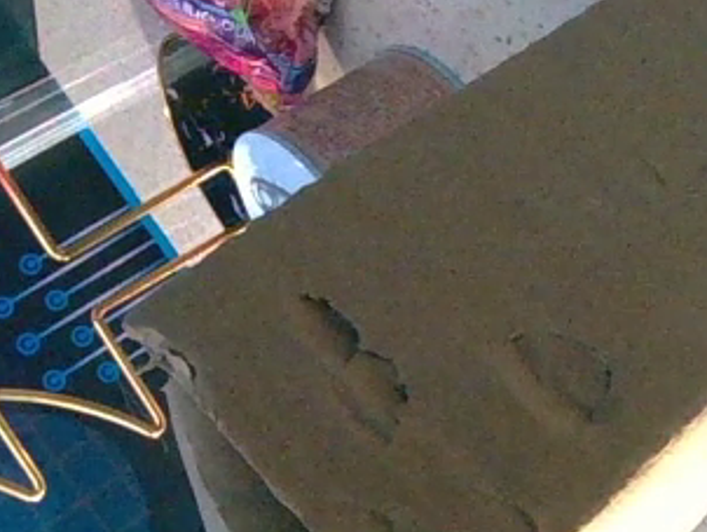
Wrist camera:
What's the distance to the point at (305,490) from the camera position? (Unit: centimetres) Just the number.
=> 9.4
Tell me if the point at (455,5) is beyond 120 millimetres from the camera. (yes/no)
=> Yes
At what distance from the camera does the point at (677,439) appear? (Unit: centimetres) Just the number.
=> 9.9
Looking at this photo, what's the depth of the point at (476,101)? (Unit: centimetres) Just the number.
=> 12.7
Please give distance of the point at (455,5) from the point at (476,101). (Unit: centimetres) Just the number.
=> 17.5
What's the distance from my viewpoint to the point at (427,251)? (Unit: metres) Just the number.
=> 0.112
